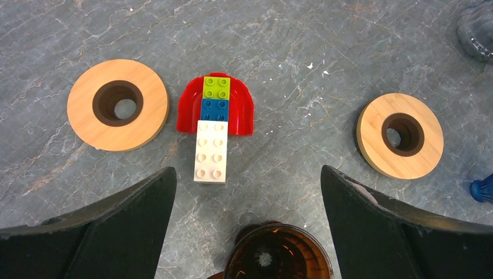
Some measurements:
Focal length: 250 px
**Question:** Determine how far the end effector tips are from the red plastic arch.
1: 4 cm
2: 6 cm
3: 18 cm
4: 11 cm
**Answer:** 3

